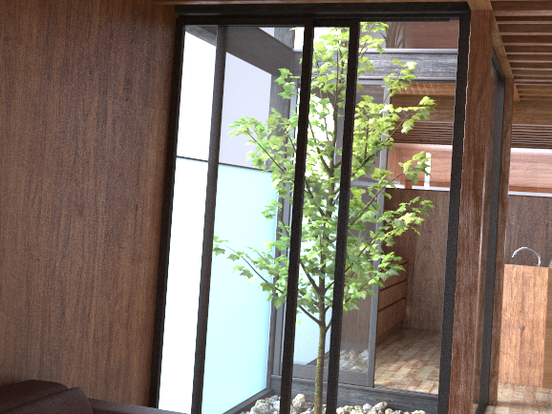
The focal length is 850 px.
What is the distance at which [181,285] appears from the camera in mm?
4489

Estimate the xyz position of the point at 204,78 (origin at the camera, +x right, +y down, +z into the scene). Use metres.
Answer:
(-0.38, -0.68, 4.46)

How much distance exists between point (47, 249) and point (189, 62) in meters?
1.44

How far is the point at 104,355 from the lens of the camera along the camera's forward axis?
13.3ft

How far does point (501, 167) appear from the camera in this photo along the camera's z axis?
598cm

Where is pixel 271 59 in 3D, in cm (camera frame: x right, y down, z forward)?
(-2, -76, 435)

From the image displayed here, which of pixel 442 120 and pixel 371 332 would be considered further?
pixel 442 120

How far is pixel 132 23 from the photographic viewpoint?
4057 millimetres

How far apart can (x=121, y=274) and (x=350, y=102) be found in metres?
1.41

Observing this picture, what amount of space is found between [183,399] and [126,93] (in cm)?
162

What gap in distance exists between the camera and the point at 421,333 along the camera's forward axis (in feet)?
30.0

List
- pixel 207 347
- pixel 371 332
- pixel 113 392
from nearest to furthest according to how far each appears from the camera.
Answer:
pixel 113 392, pixel 207 347, pixel 371 332

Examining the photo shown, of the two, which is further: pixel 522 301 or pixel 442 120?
pixel 442 120

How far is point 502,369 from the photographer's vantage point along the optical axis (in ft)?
22.3

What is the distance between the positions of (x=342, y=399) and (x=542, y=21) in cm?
331

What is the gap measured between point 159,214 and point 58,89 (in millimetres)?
1155

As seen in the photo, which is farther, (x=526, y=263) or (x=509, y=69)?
(x=526, y=263)

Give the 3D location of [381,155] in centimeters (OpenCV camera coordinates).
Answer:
(78, -38, 625)

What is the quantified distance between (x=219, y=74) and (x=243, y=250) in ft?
3.05

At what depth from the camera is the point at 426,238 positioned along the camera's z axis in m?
9.46

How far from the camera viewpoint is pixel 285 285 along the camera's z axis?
4.31 meters

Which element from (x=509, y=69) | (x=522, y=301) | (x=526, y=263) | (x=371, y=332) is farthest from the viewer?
(x=526, y=263)

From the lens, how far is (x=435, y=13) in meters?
4.10
